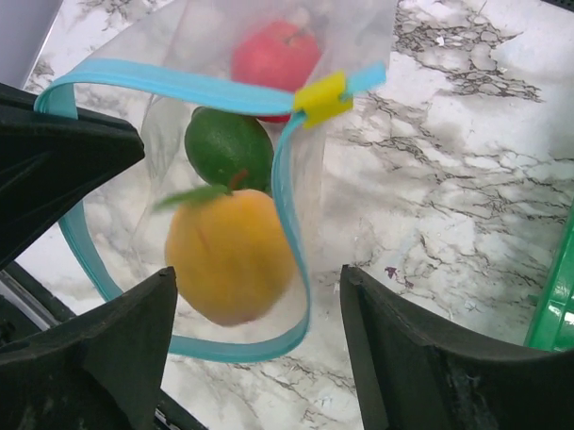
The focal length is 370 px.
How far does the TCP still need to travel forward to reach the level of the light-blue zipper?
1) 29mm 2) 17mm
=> 2
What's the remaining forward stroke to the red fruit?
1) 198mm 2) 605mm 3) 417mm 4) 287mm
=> 1
